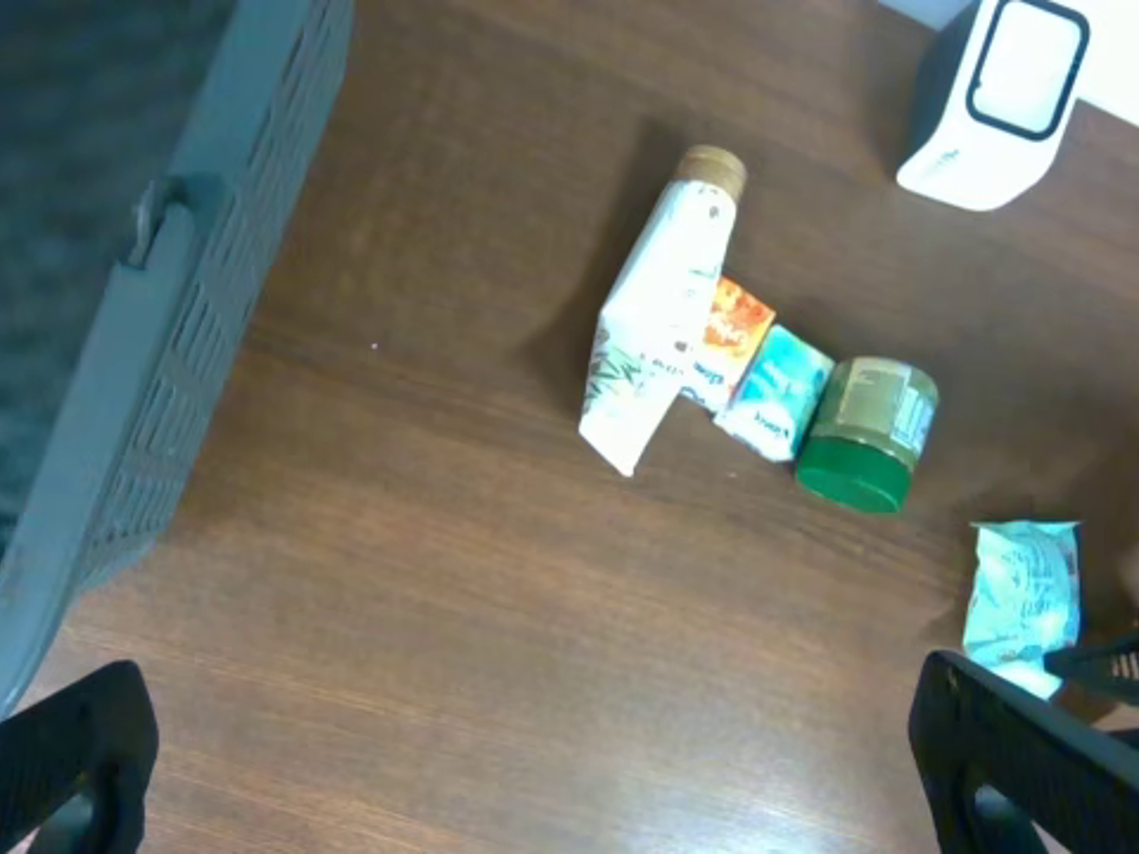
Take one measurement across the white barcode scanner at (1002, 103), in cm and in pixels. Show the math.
Physical span ≈ 10.3 cm
Edge pixels: (916, 84), (1066, 118)
Span in the image = √((1066 - 916)² + (118 - 84)²) = 154 px
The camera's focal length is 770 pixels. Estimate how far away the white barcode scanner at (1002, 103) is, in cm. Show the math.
Distance = focal length × physical span / span in the image = 770 × 10.3 / 154 = 51.5 cm
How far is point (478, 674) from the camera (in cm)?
45.9
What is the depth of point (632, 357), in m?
0.462
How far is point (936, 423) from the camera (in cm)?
54.8
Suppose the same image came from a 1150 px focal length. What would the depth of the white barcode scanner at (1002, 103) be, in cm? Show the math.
Distance = focal length × physical span / span in the image = 1150 × 10.3 / 154 = 76.9 cm
